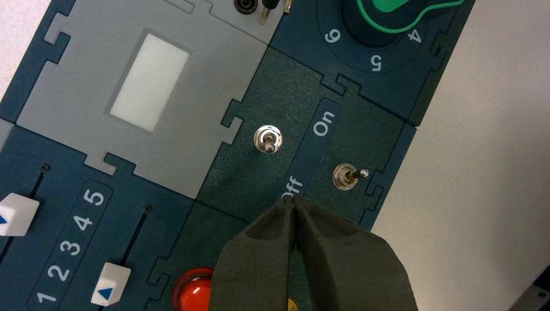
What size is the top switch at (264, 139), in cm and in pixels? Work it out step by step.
Physical size ≈ 1.7 cm
Endpoints: (253, 139), (283, 139)
Size in pixels = 283 − 253 = 30 px
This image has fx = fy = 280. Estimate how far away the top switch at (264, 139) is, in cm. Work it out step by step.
Depth = focal length × physical size ÷ size in pixels = 280 × 1.7 ÷ 30 = 15.9 cm
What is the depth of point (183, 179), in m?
0.159
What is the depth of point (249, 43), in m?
0.161
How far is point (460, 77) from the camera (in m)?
0.186
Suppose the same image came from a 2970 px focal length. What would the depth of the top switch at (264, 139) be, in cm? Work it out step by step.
Depth = focal length × physical size ÷ size in pixels = 2970 × 1.7 ÷ 30 = 168.3 cm
